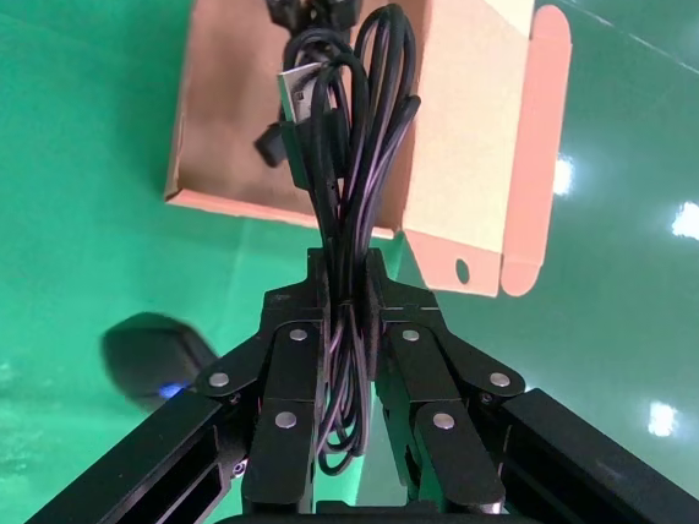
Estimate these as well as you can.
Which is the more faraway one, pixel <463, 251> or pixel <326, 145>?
pixel <463, 251>
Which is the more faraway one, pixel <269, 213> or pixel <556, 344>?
pixel <556, 344>
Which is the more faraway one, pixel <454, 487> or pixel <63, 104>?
pixel <63, 104>
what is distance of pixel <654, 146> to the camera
approximately 67.5 cm
